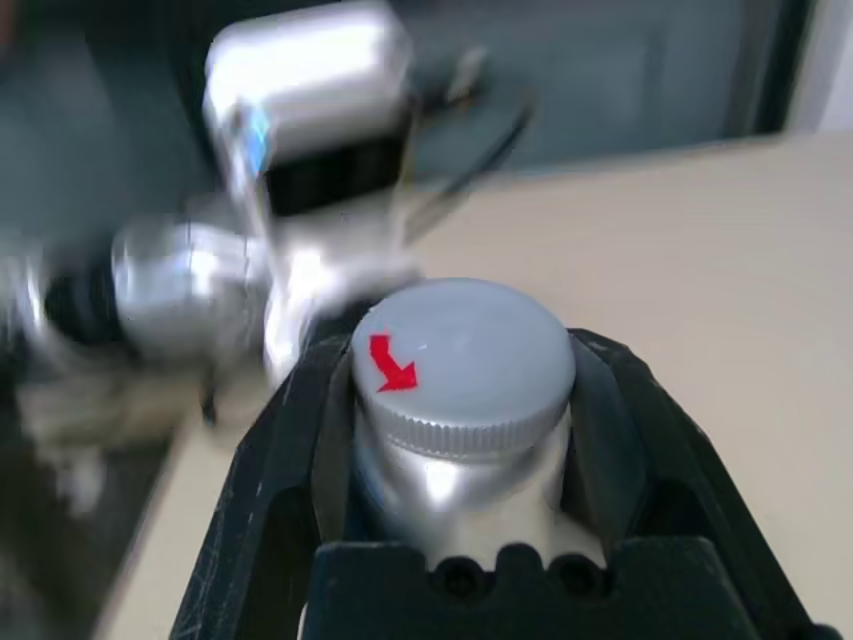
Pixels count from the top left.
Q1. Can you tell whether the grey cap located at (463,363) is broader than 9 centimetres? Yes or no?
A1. No

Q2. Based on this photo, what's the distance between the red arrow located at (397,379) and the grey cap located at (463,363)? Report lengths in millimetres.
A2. 14 millimetres

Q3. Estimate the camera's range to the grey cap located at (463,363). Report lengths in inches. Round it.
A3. 4 inches

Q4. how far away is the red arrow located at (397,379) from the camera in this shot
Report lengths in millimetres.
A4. 109 millimetres

